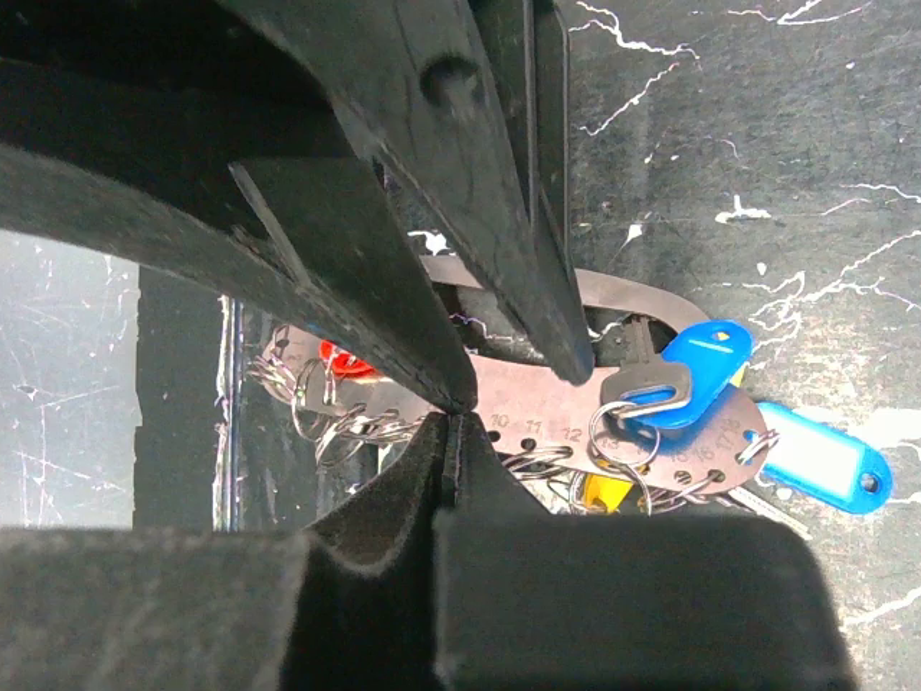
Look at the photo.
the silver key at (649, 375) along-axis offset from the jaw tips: 0.020 metres
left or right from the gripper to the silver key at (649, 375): right
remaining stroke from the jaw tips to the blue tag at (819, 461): 0.009 metres
